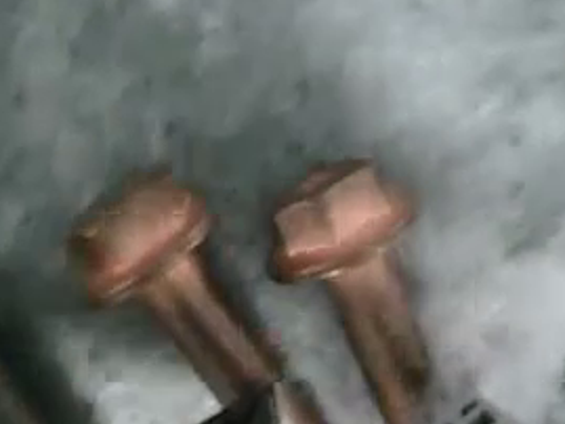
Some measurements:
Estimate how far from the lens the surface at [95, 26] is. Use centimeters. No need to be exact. That's 11cm.
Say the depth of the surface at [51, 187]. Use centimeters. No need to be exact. I'd estimate 11cm.
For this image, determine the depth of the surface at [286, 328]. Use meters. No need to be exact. Looks like 0.12m.
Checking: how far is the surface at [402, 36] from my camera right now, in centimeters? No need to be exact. Depth: 12cm.
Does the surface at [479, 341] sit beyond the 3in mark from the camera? yes
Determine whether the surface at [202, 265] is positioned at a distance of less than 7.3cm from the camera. no
